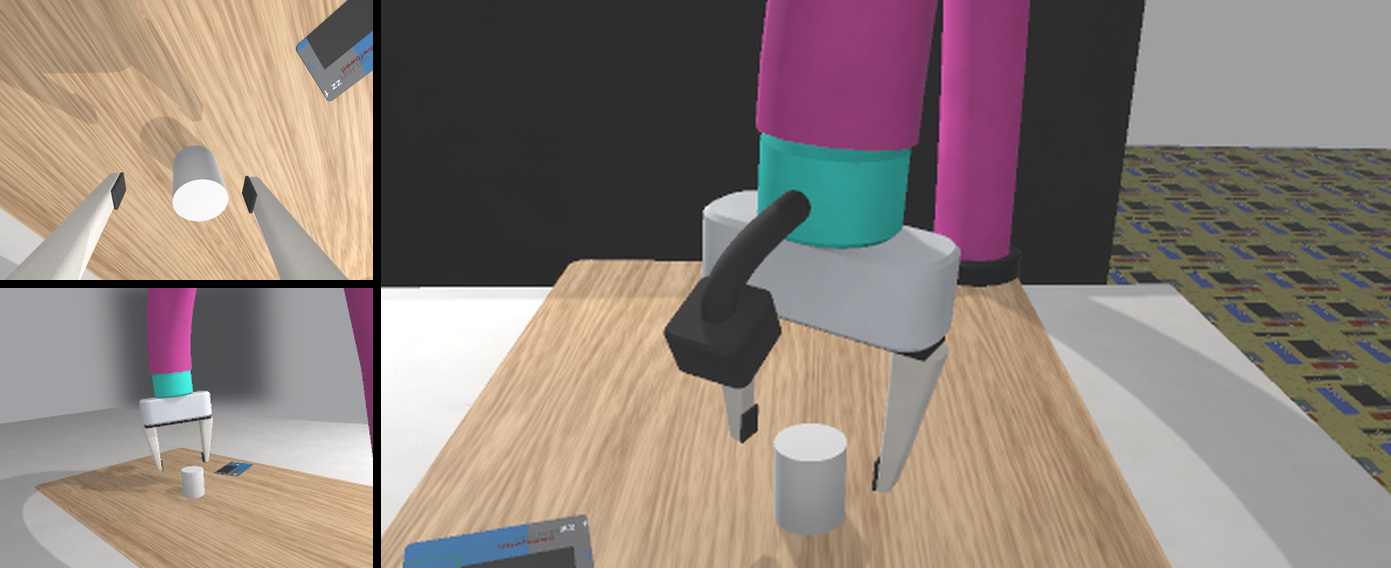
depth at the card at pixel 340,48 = 12.8 centimetres
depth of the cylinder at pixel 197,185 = 12.0 centimetres
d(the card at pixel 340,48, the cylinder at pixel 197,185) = 13.4 centimetres
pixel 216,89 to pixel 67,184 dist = 15.3 centimetres
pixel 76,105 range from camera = 13.7 centimetres
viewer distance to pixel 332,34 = 12.4 centimetres
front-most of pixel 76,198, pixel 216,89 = pixel 216,89
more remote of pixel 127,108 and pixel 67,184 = pixel 67,184
